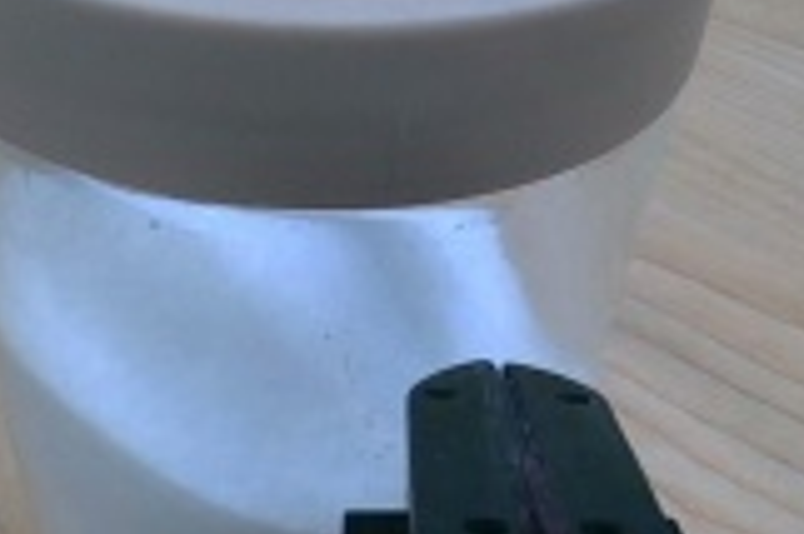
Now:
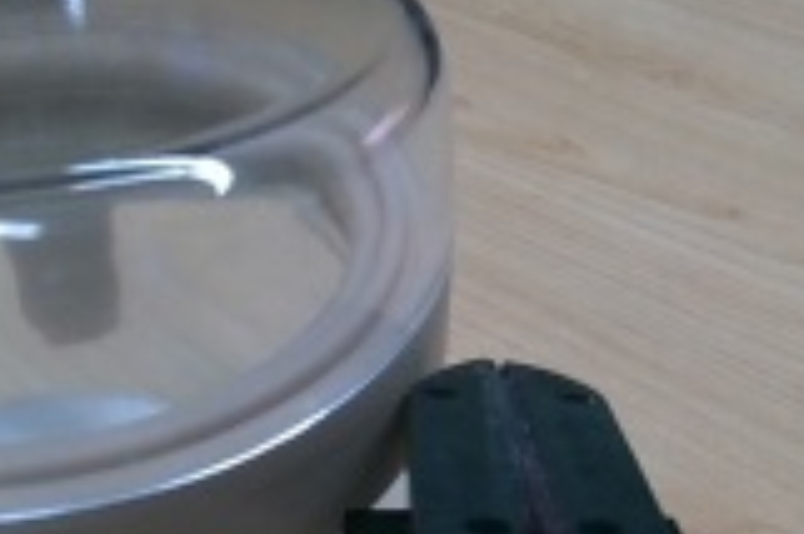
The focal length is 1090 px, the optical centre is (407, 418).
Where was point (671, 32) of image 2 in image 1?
out of view
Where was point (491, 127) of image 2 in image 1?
out of view
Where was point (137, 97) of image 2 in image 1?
out of view
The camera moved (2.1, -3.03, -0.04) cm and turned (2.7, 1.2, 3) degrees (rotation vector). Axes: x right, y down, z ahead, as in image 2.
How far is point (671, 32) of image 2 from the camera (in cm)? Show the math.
In image 1: out of view, so can't triangulate
Depth by eye ≈ 35.1 cm
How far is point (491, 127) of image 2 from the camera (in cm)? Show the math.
In image 1: out of view, so can't triangulate
Depth by eye ≈ 30.2 cm
